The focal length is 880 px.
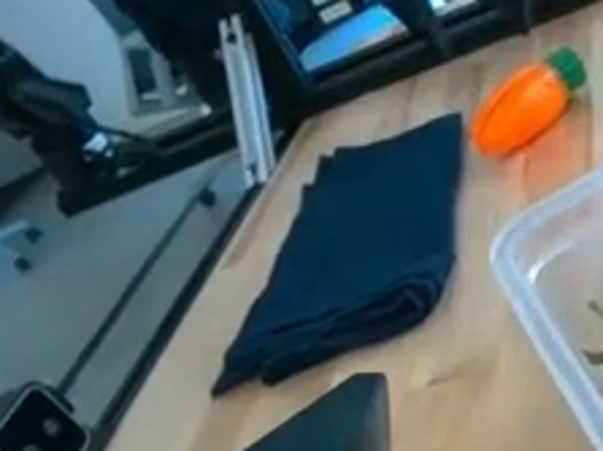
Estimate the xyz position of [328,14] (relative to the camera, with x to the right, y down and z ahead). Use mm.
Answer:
(29, -198, 854)

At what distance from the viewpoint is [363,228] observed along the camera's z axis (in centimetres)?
53.1

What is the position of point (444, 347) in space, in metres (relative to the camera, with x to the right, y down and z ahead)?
(0.067, 0.057, 0.409)

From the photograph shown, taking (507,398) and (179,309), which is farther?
(179,309)

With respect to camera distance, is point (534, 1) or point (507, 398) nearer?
point (507, 398)

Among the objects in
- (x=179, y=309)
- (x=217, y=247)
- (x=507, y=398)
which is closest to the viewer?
(x=507, y=398)

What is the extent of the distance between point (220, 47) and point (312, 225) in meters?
0.321

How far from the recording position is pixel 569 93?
0.551 meters

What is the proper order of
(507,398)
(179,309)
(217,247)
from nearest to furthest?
(507,398) → (179,309) → (217,247)

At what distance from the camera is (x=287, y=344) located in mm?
467

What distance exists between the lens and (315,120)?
0.830 m

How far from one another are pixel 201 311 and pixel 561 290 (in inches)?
12.87

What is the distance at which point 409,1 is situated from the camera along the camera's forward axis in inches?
19.96

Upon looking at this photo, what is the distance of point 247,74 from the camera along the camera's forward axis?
80.4cm

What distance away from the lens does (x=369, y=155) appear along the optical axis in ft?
2.054

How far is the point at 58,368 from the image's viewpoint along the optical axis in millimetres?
3423

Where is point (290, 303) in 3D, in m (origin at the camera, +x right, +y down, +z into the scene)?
(-0.004, 0.043, 0.501)

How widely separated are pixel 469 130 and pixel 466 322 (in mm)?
232

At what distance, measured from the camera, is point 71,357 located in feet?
11.235

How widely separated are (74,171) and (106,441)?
0.496 m

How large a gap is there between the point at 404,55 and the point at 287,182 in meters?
0.171

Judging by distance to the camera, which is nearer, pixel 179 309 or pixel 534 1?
pixel 179 309

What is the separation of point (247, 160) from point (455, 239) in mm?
314
